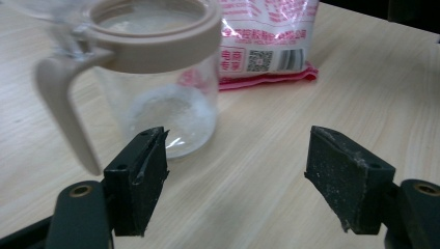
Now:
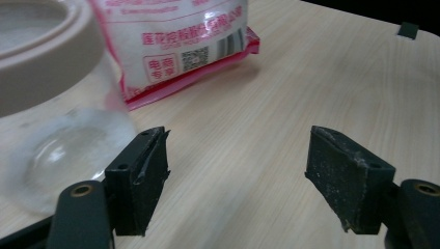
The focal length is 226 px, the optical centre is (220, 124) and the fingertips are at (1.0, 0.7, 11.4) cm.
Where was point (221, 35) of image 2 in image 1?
[286, 47]
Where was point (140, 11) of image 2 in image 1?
[229, 13]
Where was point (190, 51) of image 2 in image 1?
[257, 51]
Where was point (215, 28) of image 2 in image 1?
[282, 39]
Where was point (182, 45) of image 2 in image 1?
[252, 42]
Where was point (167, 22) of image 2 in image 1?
[247, 21]
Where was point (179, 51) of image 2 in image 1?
[248, 47]
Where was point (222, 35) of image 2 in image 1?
[287, 47]
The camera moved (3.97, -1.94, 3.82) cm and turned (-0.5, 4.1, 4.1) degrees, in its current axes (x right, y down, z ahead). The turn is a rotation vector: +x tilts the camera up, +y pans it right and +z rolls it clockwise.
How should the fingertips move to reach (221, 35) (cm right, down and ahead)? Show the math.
Same point in image 1: (286, 47)
Lens distortion: small
With the camera's turn undone = (286, 47) rotated by (0.5, -4.1, -4.1) degrees = (263, 42)
Parallax in x = 263 − 221 = 42 px
Pixels from centre = 263 − 220 = 43 px
Depth = (focal length × move right − pixels from centre × move ahead) ÷ parallax = (226 × 3.97 − 43 × 3.82) ÷ 42 = (897.22 − 164.26) ÷ 42 = 732.96 ÷ 42 = 17.5 cm
Right of the camera = (x − centre x) × depth ÷ focal length = (221 − 220) × 17.5 ÷ 226 = 0.1 cm
Down from the camera = (y − centre y) × depth ÷ focal length = (35 − 124) × 17.5 ÷ 226 = -6.9 cm
From the fingertips = (right, down, depth) − fingertips = (0.1, -6.9, 17.5) − (1.0, 0.7, 11.4) = (-0.9, -7.6, 6.1) cm
Would the fingertips close on that exact spot? no
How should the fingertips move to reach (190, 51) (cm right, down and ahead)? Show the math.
Same point in image 1: (257, 51)
Lens distortion: small
With the camera's turn undone = (257, 51) rotated by (0.5, -4.1, -4.1) degrees = (235, 48)
Parallax in x = 235 − 190 = 45 px
Pixels from centre = 235 − 220 = 15 px
Depth = (focal length × move right − pixels from centre × move ahead) ÷ parallax = (226 × 3.97 − 15 × 3.82) ÷ 45 = (897.22 − 57.3) ÷ 45 = 839.92 ÷ 45 = 18.7 cm
Right of the camera = (x − centre x) × depth ÷ focal length = (190 − 220) × 18.7 ÷ 226 = -2.5 cm
Down from the camera = (y − centre y) × depth ÷ focal length = (51 − 124) × 18.7 ÷ 226 = -6.0 cm
From the fingertips = (right, down, depth) − fingertips = (-2.5, -6.0, 18.7) − (1.0, 0.7, 11.4) = (-3.5, -6.7, 7.3) cm
Would the fingertips close on that exact spot? no
